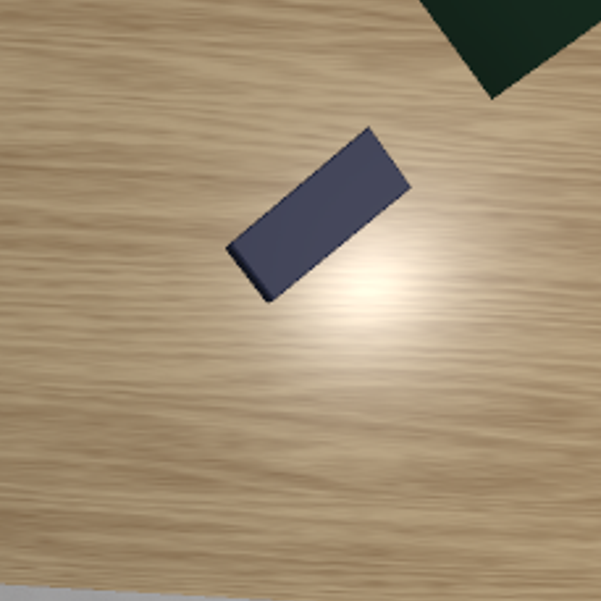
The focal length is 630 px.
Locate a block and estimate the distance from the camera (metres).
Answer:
[318,216], 0.206 metres

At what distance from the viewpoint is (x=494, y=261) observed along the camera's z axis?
0.231 m

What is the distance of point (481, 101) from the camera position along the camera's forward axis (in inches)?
9.14

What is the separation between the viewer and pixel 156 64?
209 millimetres

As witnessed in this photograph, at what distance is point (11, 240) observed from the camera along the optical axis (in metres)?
0.194

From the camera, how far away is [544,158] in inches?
9.28

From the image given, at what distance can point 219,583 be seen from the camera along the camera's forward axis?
202 millimetres

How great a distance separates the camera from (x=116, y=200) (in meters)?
0.203
